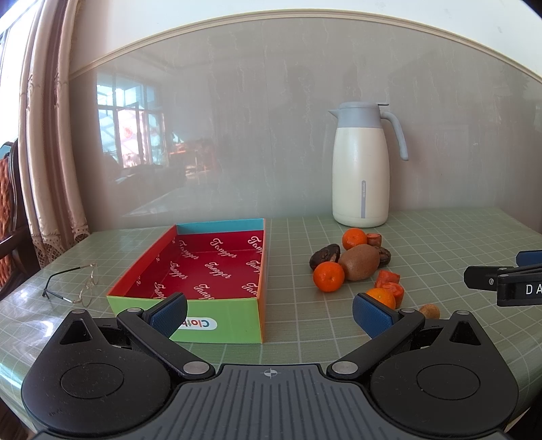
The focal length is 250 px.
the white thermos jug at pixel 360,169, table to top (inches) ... 9
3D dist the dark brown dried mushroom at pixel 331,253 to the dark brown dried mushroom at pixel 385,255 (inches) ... 3
